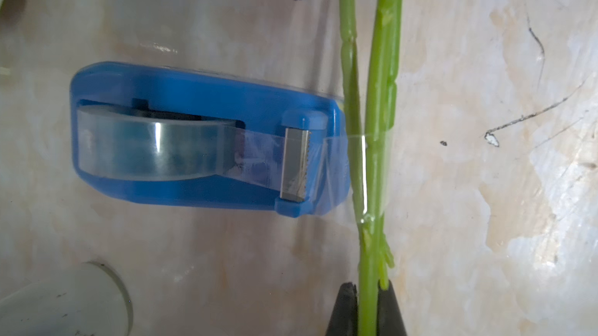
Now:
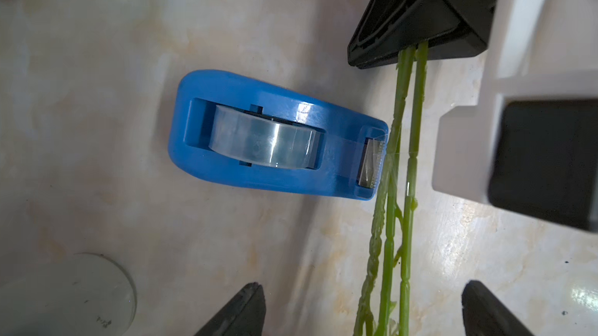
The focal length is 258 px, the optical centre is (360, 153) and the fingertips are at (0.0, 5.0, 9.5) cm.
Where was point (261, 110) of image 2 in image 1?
[147, 104]
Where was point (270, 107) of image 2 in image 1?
[158, 99]
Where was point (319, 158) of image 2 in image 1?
[234, 161]
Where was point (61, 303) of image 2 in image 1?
[40, 317]
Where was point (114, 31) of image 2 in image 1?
[81, 43]
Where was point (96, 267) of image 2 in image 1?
[88, 278]
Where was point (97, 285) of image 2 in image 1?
[83, 297]
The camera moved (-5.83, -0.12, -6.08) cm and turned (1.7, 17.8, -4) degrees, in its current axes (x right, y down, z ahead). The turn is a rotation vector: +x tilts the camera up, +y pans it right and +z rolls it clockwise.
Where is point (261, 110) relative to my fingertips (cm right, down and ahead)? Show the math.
In image 1: (147, 104)
Lens distortion: small
Corrected for the turn = (147, 104) rotated by (-1.7, -17.8, 4) degrees = (-33, 69)
Shift in x = -33 - 261 = -294 px
Pixels from centre = -33 - 360 = -393 px
Depth = (focal length × move right - pixels from centre × move ahead) / shift = (258 × (-5.83) - (-393) × (-6.08)) / (-294) = (-1504.14 - 2389.44) / (-294) = -3893.58 / (-294) = 13.2 cm
Right of the camera = (x - centre x) × depth / focal length = (261 - 360) × 13.2 / 258 = -5.1 cm
Down from the camera = (y - centre y) × depth / focal length = (110 - 153) × 13.2 / 258 = -2.2 cm
From the fingertips = (right, down, depth) - fingertips = (-5.1, -2.2, 13.2) - (0.0, 5.0, 9.5) = (-5.1, -7.2, 3.7) cm
Would closing now pinch that exact spot? no
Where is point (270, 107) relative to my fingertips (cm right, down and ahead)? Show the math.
In image 1: (158, 99)
Lens distortion: small
Corrected for the turn = (158, 99) rotated by (-1.7, -17.8, 4) degrees = (-11, 64)
Shift in x = -11 - 270 = -281 px
Pixels from centre = -11 - 360 = -371 px
Depth = (focal length × move right - pixels from centre × move ahead) / shift = (258 × (-5.83) - (-371) × (-6.08)) / (-281) = (-1504.14 - 2255.68) / (-281) = -3759.82 / (-281) = 13.4 cm
Right of the camera ≈ -4.7 cm
Down from the camera ≈ -2.2 cm
From the fingertips = (right, down, depth) - fingertips = (-4.7, -2.2, 13.4) - (0.0, 5.0, 9.5) = (-4.7, -7.2, 3.9) cm
Would closing now pinch that exact spot? no
